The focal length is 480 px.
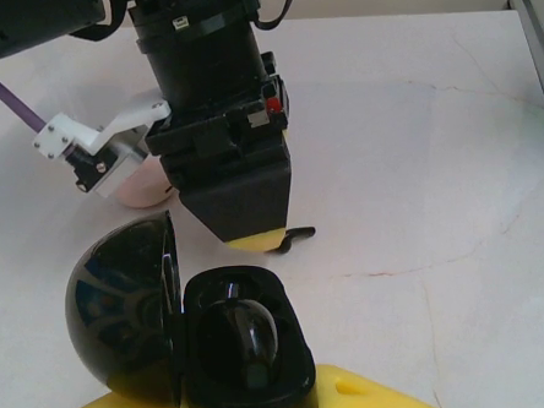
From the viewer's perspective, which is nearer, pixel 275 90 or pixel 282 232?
pixel 275 90

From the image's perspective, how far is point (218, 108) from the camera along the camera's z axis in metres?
0.23

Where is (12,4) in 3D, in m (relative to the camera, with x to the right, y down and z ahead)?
(-0.112, -0.087, 0.204)

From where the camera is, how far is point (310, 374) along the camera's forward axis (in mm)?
73

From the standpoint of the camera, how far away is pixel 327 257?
0.31 meters

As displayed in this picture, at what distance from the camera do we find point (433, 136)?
39.4 centimetres

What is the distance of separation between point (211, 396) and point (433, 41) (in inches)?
21.23

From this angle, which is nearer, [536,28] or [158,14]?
[158,14]

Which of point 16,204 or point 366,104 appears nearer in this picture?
point 16,204

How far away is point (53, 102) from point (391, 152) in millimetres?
384

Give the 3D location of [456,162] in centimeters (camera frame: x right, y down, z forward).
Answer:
(13.7, -3.1, 36.5)

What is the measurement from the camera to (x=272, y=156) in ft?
0.80

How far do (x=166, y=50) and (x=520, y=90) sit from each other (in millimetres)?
338

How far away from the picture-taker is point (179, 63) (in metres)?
0.23

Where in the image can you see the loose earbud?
[289, 243]

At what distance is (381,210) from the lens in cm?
33.4

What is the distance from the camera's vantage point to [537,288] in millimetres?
271

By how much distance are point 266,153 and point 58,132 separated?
111 millimetres
